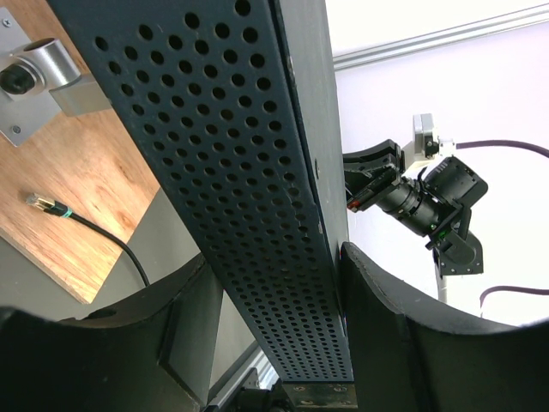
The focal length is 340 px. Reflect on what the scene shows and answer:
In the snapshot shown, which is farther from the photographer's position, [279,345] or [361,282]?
[279,345]

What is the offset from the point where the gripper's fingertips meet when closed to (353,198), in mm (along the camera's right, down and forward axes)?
(106, -30, 328)

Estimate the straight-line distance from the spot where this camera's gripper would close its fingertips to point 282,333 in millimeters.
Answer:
38

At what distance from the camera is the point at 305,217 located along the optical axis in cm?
9.7

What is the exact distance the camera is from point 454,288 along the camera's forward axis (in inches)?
19.79

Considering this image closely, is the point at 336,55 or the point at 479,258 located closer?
the point at 479,258

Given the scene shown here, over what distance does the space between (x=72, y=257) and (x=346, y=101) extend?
77.0cm

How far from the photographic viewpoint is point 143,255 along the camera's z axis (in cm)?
48.5

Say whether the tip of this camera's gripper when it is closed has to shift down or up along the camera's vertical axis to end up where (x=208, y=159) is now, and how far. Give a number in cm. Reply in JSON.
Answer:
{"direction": "up", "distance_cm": 3.1}

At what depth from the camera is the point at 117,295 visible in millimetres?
426

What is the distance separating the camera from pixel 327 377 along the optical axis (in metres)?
0.181

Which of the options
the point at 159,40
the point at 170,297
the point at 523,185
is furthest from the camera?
the point at 523,185

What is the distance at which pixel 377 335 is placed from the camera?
0.085 meters

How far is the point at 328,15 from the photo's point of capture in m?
0.835

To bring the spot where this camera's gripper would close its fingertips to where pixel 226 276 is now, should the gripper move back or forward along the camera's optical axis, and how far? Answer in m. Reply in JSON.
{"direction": "back", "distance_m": 0.027}

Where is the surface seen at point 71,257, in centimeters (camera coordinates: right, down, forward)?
(-22.6, 5.6, 36.2)

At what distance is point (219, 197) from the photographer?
0.313 feet

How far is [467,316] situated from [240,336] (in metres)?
0.744

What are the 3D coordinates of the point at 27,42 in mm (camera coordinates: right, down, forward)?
(-261, -170, 344)

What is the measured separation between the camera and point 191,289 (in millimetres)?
97

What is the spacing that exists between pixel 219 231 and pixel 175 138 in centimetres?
3.4

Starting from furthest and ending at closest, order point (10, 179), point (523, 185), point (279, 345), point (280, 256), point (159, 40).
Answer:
point (523, 185)
point (10, 179)
point (279, 345)
point (280, 256)
point (159, 40)

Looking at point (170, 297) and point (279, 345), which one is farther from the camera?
point (279, 345)

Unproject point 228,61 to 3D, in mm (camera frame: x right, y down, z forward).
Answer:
(-10, -30, 69)

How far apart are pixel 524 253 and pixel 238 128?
98.3 centimetres

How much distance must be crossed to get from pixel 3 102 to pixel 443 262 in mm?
555

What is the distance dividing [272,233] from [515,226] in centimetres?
93.6
